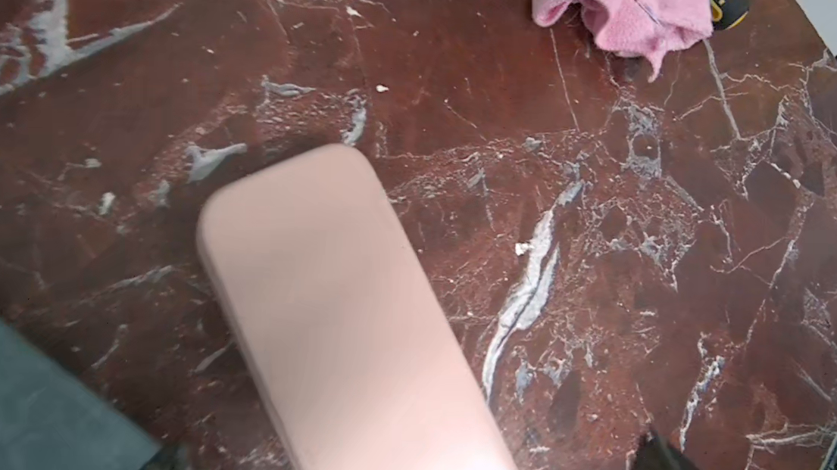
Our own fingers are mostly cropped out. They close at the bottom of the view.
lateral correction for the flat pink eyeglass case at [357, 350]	left
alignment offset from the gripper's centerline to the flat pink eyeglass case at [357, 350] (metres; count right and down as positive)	-0.02, 0.05
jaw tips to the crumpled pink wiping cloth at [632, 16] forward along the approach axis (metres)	0.24
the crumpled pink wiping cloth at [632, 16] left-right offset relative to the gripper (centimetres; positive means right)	13
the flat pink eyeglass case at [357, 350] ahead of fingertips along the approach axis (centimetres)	7
